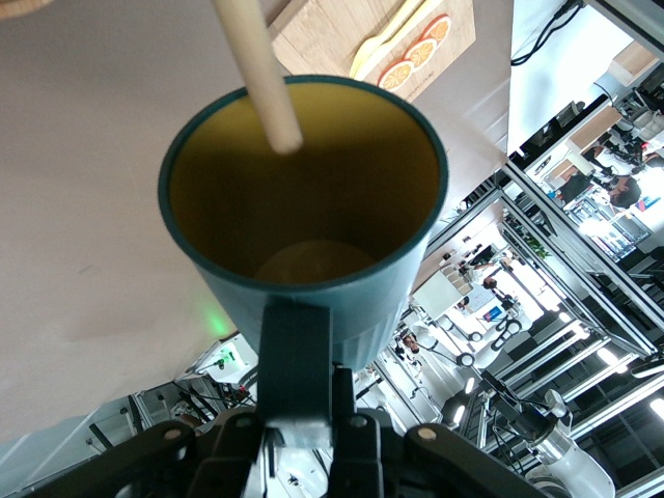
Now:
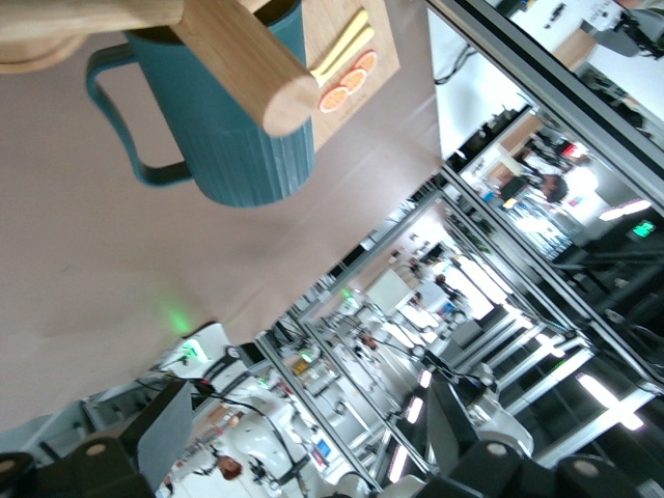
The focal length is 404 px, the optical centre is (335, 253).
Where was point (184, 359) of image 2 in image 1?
[220, 363]
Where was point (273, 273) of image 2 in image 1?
hidden
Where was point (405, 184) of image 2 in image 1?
[464, 180]
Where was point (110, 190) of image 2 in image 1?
[132, 180]
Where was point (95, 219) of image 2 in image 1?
[117, 214]
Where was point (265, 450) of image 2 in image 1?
[301, 468]
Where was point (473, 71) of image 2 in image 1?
[552, 52]
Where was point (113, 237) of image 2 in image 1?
[139, 234]
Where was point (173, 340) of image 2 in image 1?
[210, 343]
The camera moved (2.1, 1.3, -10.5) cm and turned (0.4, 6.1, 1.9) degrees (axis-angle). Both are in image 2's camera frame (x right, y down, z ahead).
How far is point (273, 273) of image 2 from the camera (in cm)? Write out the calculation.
Match in image 1: hidden, so can't triangulate
Depth ~ 129.9 cm
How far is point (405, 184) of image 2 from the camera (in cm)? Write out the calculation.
Match in image 1: (464, 180)
Lens distortion: small
With the camera's turn undone = (464, 180) rotated by (-0.4, -6.1, -1.9) degrees = (416, 181)
Disparity in x = 416 - 405 = 11 px
Pixels from centre = 416 - 335 = 81 px
Depth = (focal length * move right - pixels from centre * move ahead) / disparity = (404 * 2.1 - 81 * (-10.5)) / 11 = (848.4 - (-850.5)) / 11 = 1698.9 / 11 = 154.4 cm
